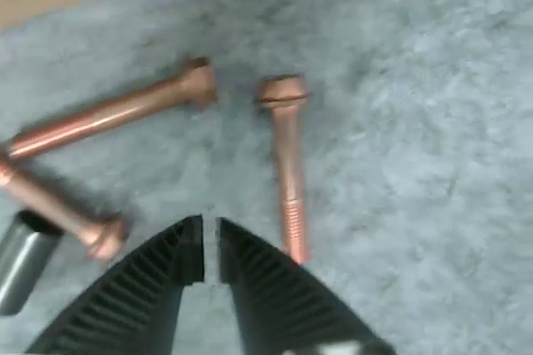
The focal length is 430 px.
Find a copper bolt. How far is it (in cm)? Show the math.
Position in the image: (193, 85)
Endpoints: (24, 157), (213, 77)
Apparent size = √((213 − 24)² + (157 − 77)²) = 205 px
Real size ≈ 7.2 cm
Depth = focal length × real size / apparent size = 430 × 7.2 / 205 = 15.1 cm
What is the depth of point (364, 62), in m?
0.163
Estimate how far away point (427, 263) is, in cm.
18.2
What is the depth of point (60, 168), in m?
0.158
